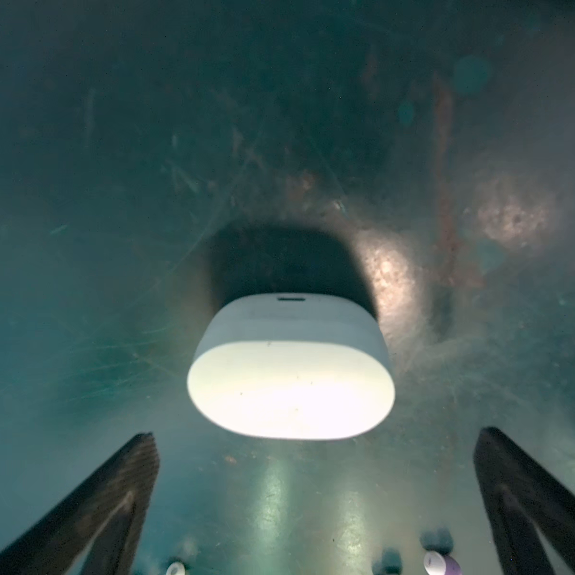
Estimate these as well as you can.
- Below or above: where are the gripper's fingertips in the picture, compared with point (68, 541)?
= above
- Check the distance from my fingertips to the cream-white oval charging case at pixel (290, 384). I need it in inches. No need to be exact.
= 1
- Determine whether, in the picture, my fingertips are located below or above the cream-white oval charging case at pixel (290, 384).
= below
